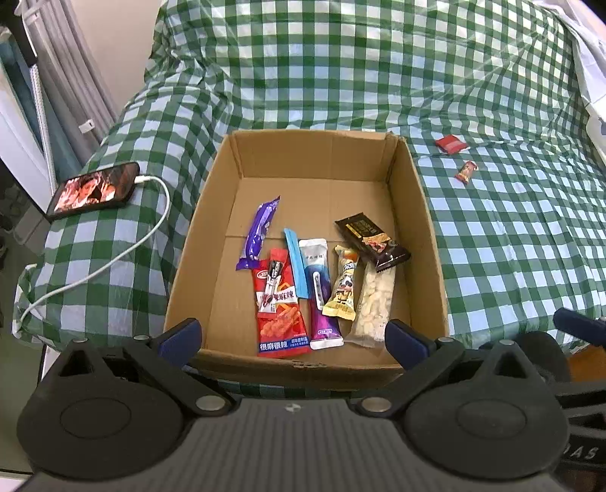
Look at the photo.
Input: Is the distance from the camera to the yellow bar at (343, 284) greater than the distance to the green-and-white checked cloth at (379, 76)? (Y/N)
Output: N
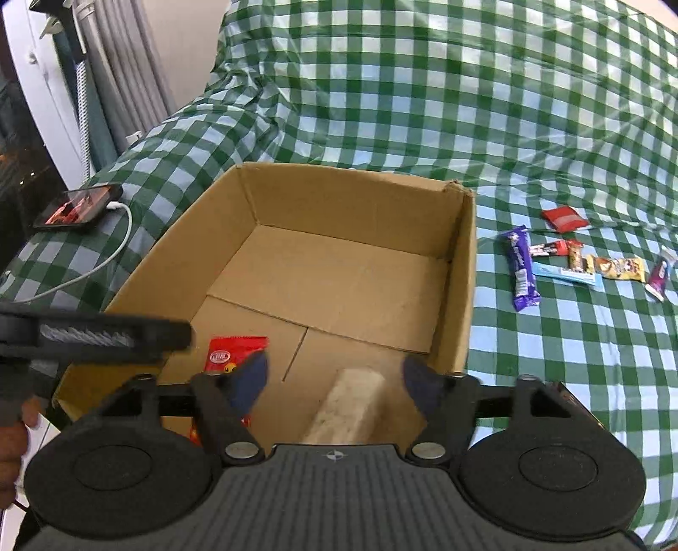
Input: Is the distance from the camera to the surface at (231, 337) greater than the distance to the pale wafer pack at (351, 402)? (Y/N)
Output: Y
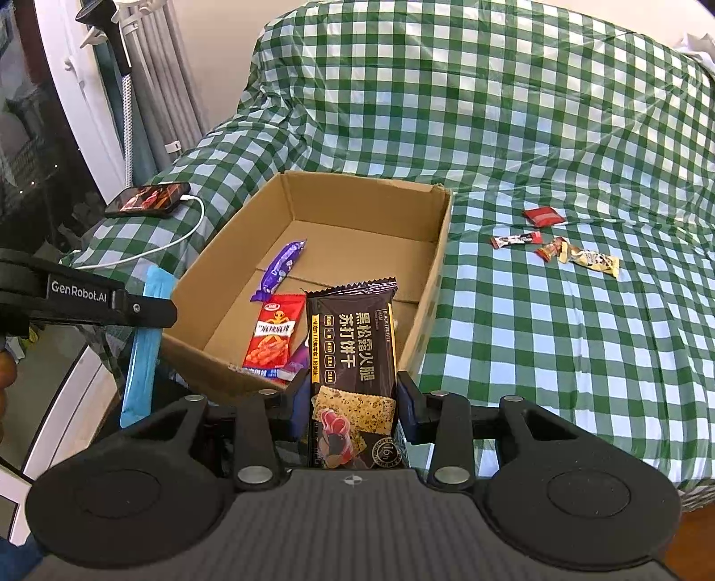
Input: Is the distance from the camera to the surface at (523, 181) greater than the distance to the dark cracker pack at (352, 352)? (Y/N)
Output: Y
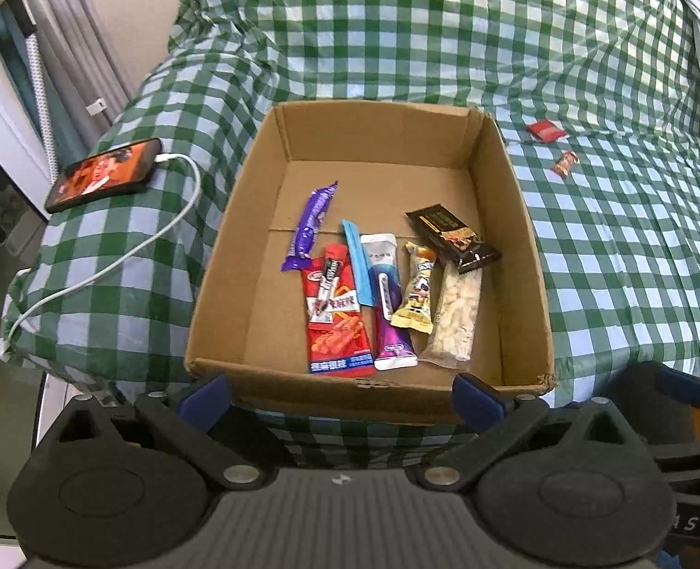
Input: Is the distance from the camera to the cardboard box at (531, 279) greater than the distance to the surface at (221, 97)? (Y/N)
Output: N
